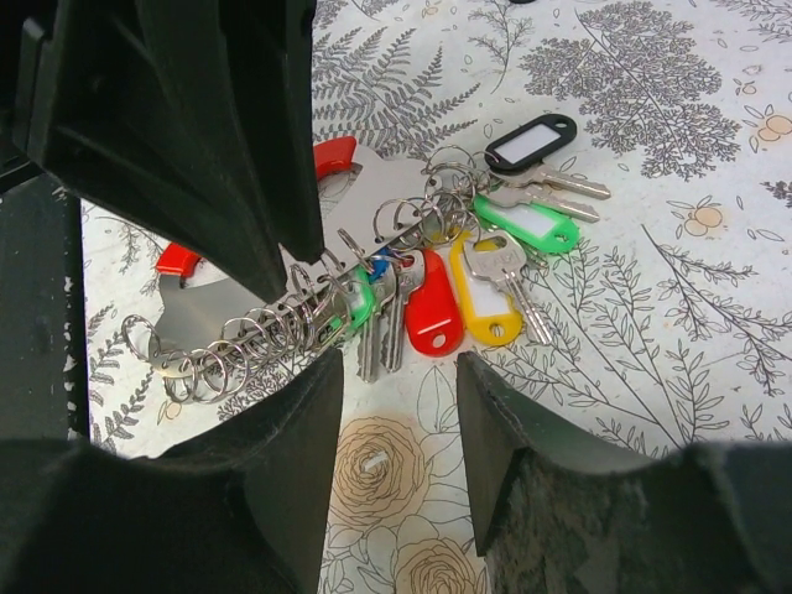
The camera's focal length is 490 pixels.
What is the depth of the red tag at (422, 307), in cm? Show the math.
Physical size ≈ 2.1 cm
Edges: (404, 313), (454, 297)
Apparent size = √((454 − 404)² + (313 − 297)²) = 52 px
Depth = focal length × physical size / apparent size = 490 × 2.1 / 52 = 19.8 cm
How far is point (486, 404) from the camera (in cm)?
9.9
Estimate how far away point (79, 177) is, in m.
0.142
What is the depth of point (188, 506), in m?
0.049
